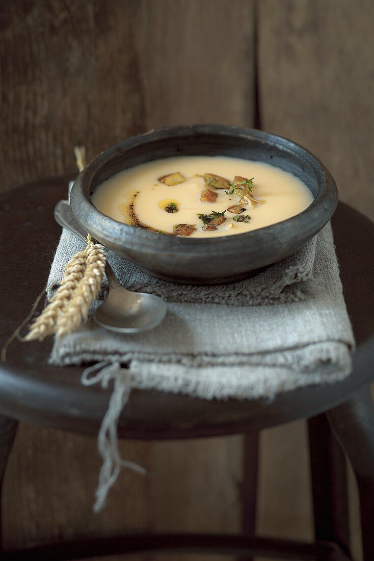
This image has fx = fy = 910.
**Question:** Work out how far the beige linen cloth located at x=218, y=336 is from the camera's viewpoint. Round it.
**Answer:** 57 cm

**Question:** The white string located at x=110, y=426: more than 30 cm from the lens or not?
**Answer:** Yes

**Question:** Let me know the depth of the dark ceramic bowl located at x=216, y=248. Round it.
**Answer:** 57 cm

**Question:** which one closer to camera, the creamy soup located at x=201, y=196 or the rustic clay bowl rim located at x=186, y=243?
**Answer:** The rustic clay bowl rim

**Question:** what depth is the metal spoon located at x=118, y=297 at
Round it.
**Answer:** 60 cm

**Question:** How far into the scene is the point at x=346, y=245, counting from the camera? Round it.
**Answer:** 70 cm

